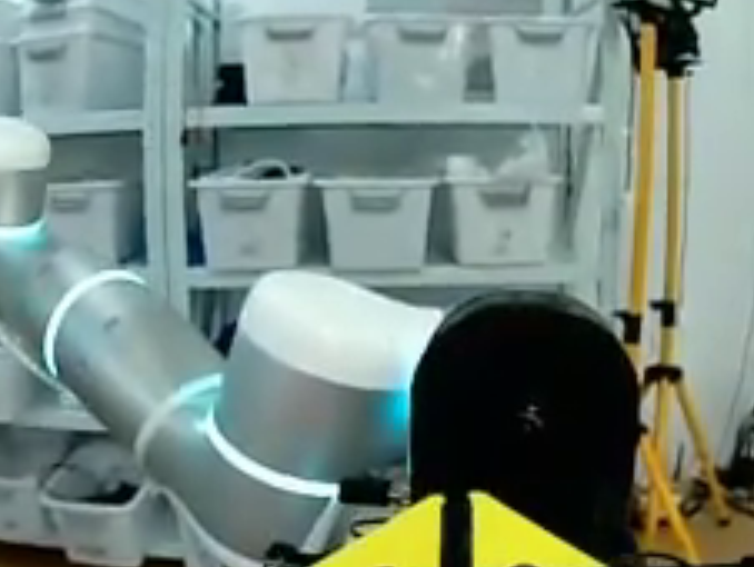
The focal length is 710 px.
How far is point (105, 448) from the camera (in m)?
1.976
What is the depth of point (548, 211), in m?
1.781
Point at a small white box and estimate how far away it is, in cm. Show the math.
Location: (375, 218)
Edges: (328, 223), (428, 223)
Size in pixels = 428 − 328 = 100 px
Actual size ≈ 24.6 cm
Distance from the camera = focal length × actual size / size in pixels = 710 × 24.6 / 100 = 174.7 cm
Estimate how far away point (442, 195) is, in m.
1.794
